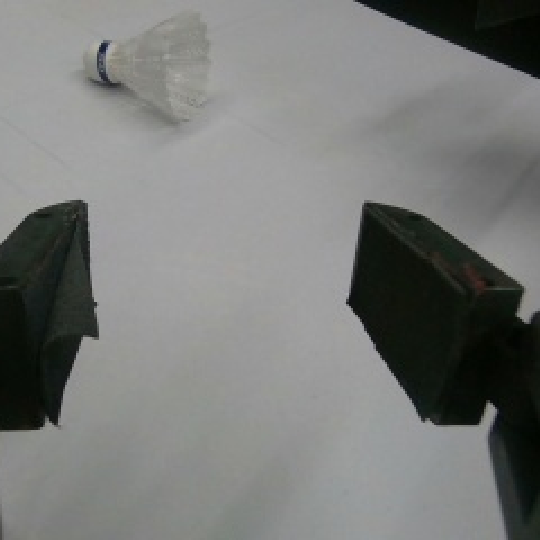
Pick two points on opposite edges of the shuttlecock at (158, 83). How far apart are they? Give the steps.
Physical span ≈ 5.0 cm
Edges: (141, 35), (170, 117)
Span in the image = √((170 - 141)² + (117 - 35)²) = 87 px
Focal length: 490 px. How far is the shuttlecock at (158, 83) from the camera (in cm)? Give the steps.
Depth = focal length × physical span / span in the image = 490 × 5.0 / 87 = 28.2 cm
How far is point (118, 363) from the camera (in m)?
0.196
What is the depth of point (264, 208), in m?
0.270
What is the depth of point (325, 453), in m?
0.184
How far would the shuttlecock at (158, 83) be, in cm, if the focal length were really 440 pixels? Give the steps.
Depth = focal length × physical span / span in the image = 440 × 5.0 / 87 = 25.3 cm
